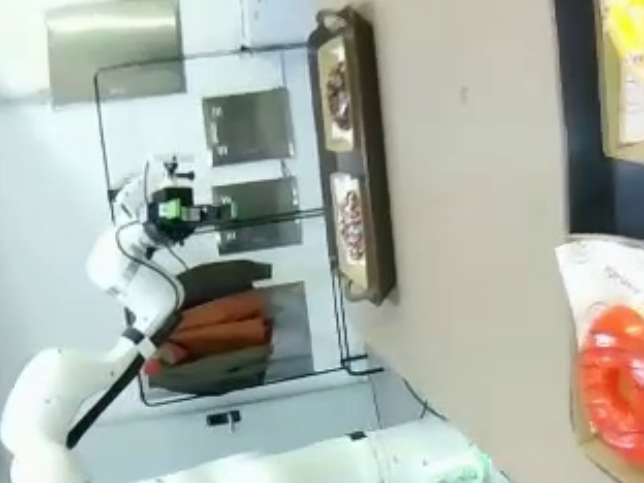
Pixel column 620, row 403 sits 39.7cm from the camera.
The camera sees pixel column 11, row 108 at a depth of 411.4cm.
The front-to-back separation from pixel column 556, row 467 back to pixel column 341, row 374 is 404.1cm.
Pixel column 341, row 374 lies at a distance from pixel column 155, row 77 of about 212.5cm.
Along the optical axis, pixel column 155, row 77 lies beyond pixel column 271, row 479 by 315.9cm.
